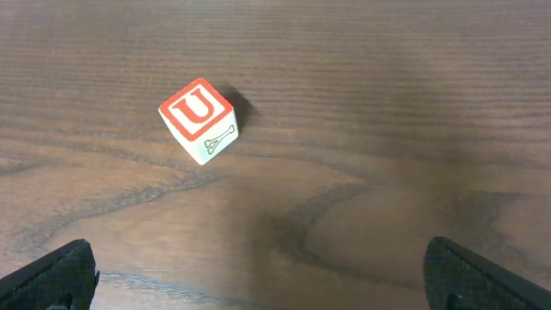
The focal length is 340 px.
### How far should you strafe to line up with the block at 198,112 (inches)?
Roughly 1.2 in to the left.

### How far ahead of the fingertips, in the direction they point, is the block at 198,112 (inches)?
Estimated 3.8 in.

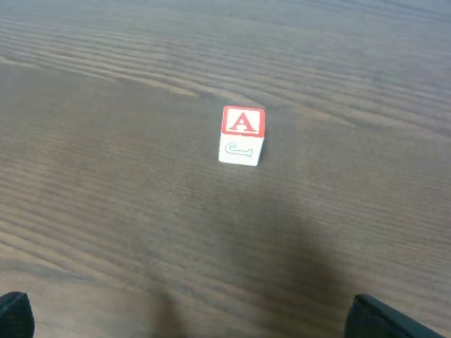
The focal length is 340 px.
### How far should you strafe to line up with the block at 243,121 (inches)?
Roughly 1.6 in to the right.

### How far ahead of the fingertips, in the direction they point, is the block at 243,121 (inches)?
Estimated 6.6 in.

